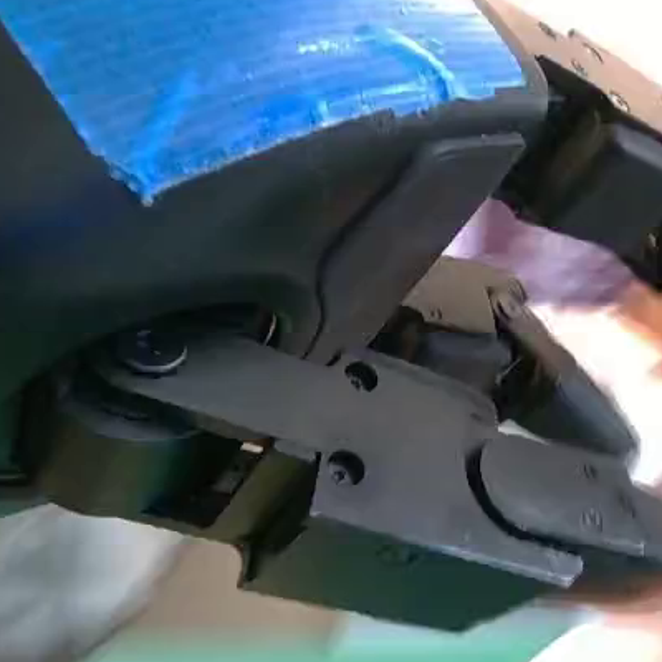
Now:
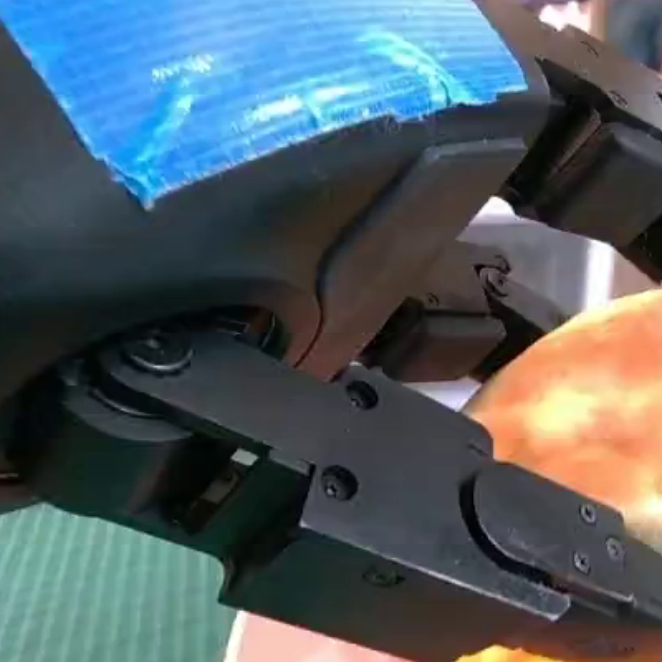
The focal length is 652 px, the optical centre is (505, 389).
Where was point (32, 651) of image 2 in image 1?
out of view
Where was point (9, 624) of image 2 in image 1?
out of view
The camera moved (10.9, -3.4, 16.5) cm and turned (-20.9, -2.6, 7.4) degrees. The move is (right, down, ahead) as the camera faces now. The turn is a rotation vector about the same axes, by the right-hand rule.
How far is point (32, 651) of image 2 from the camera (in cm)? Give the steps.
In image 1: out of view, so can't triangulate
Depth by eye ≈ 29.5 cm
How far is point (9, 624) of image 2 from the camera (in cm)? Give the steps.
In image 1: out of view, so can't triangulate
Depth by eye ≈ 30.6 cm
